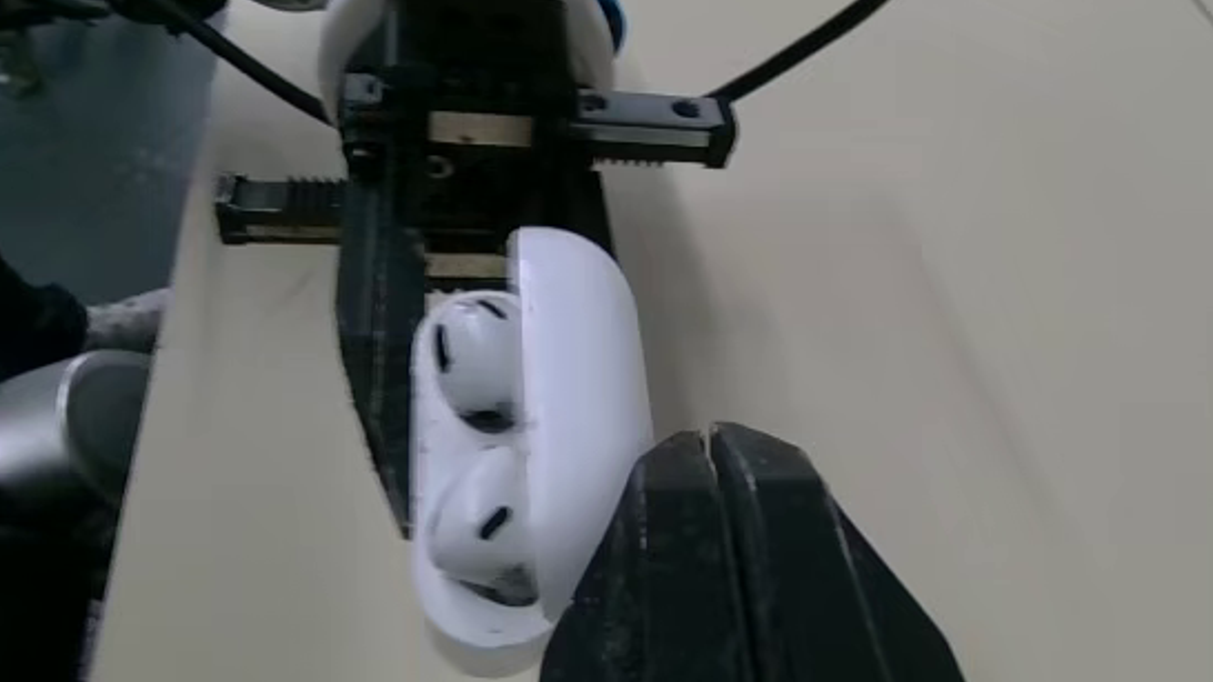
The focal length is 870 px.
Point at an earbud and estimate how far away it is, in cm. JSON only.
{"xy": [476, 532], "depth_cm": 8.7}
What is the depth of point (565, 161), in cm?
16.2
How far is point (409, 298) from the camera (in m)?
0.136
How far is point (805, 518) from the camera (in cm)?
7.2
